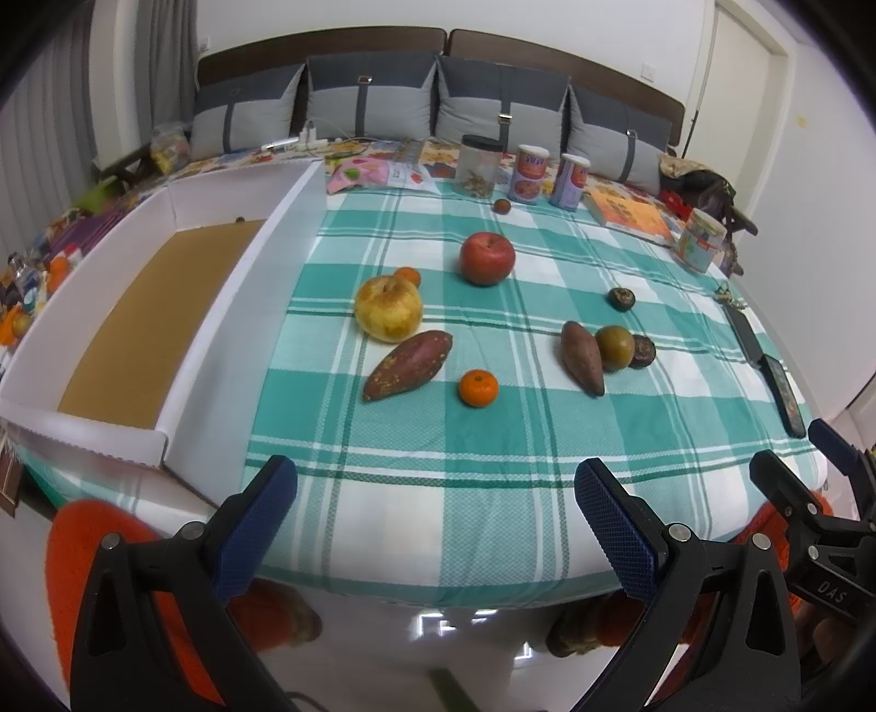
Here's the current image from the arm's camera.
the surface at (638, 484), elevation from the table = 0.0 inches
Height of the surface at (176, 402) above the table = 4.0 inches
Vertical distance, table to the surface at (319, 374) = 0.0 inches
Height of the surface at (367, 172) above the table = 1.5 inches
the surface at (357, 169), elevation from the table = 1.7 inches
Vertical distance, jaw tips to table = 4.7 inches
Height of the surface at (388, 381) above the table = 0.8 inches
